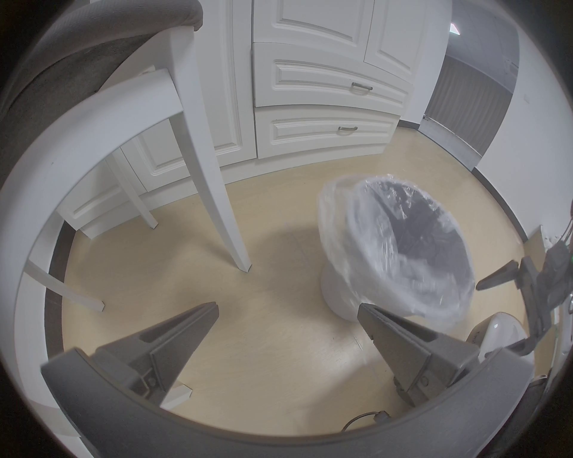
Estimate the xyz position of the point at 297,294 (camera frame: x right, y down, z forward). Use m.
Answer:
(0.025, 0.153, 0.350)

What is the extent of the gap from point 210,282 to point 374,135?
3.066ft

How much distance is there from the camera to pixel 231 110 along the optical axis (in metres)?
0.36

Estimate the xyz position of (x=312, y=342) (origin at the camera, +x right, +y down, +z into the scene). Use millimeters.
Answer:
(57, 244, 287)

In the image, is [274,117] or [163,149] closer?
[163,149]

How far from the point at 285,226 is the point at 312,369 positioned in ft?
1.22

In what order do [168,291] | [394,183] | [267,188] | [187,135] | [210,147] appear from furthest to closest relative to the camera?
[267,188]
[168,291]
[394,183]
[210,147]
[187,135]

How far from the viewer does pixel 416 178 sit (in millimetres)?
697

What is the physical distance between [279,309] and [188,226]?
1.214 feet

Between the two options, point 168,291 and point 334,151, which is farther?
point 334,151

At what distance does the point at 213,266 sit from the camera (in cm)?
37.5

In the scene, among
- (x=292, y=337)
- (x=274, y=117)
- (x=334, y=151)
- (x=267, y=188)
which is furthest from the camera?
(x=334, y=151)

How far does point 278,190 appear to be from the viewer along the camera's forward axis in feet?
1.82

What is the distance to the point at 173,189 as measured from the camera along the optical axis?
46.3 cm

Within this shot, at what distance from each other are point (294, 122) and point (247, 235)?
407 mm

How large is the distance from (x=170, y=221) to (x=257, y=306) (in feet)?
1.31

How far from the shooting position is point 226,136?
409 mm

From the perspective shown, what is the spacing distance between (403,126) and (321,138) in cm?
185.4

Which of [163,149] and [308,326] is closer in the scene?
[308,326]

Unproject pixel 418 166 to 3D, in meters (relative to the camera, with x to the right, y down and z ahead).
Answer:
(0.904, -0.433, 0.807)

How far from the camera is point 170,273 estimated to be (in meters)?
0.35

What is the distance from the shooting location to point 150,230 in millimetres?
425

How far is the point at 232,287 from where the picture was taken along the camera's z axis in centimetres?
34.8
